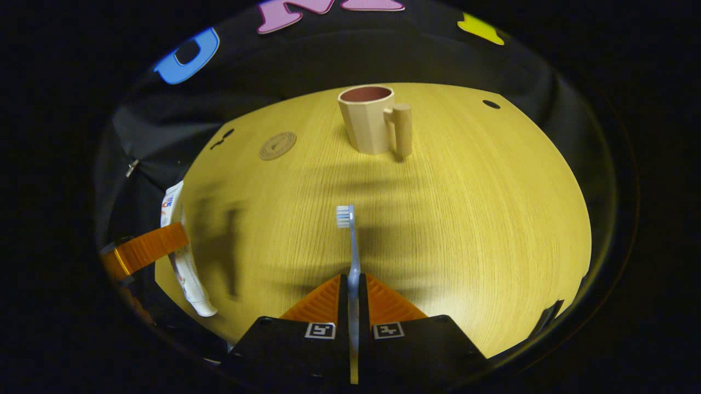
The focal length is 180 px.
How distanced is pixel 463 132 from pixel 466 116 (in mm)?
74

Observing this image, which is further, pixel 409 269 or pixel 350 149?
pixel 350 149

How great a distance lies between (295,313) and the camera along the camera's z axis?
0.264 feet

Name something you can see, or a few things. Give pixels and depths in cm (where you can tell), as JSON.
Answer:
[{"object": "toothbrush", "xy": [354, 264]}, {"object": "table", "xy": [466, 230], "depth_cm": 16.9}]

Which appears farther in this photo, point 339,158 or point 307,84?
point 307,84

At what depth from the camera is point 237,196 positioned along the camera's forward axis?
29.0 centimetres

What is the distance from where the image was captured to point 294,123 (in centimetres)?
37.7

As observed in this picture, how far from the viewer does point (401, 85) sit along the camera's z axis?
0.385m

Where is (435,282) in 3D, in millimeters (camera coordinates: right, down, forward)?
(88, 94, 150)

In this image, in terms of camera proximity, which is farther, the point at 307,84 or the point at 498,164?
the point at 307,84

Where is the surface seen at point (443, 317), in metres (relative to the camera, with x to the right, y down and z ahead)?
(0.048, 0.068, 0.063)

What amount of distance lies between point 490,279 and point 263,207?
0.334 metres

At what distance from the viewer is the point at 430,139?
0.252m

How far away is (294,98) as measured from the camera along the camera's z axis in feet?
1.564

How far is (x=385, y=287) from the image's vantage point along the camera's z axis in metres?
0.118

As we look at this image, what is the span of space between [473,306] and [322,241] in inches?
7.85

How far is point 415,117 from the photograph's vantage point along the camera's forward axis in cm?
29.1

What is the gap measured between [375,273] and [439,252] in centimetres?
7.4
